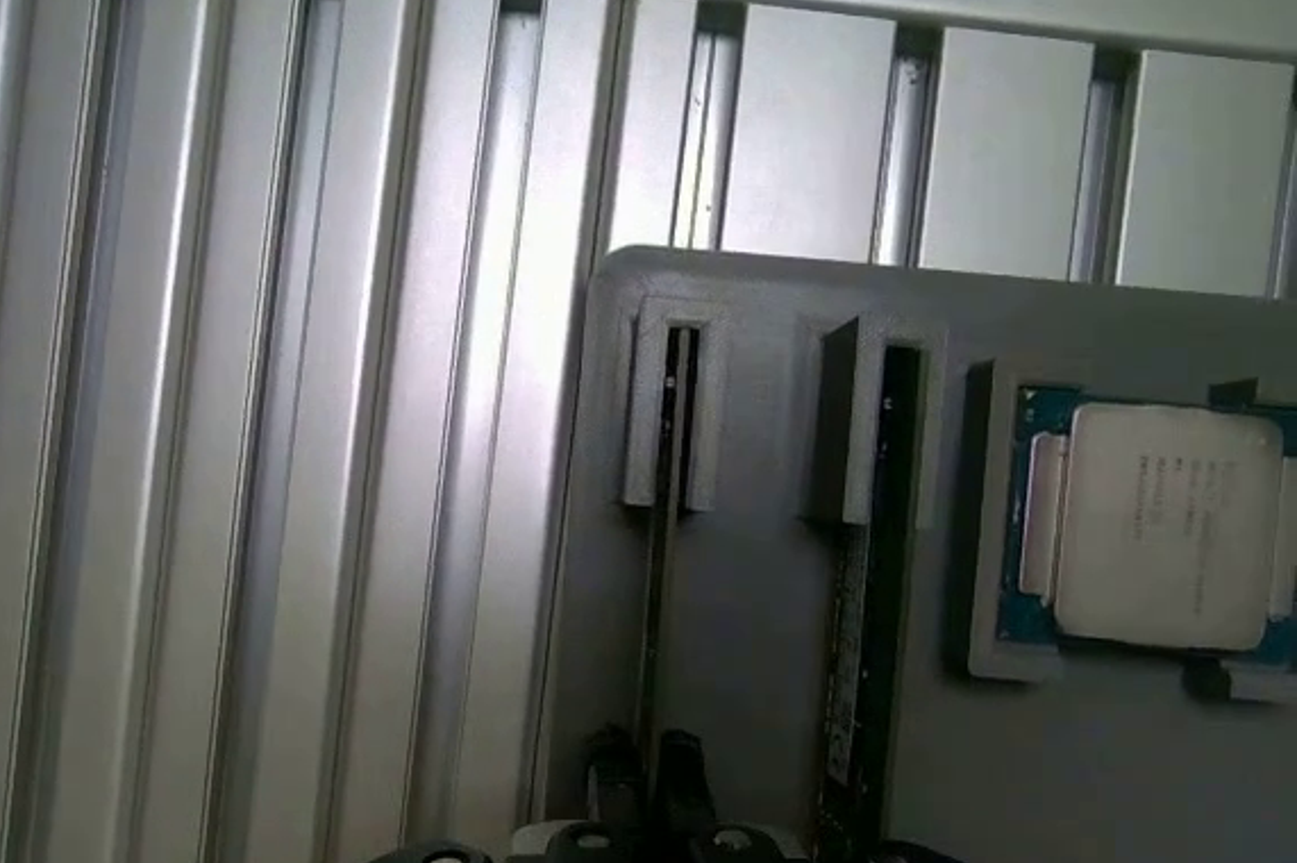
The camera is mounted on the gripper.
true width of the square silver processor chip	4 centimeters
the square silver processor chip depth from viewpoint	15 centimeters
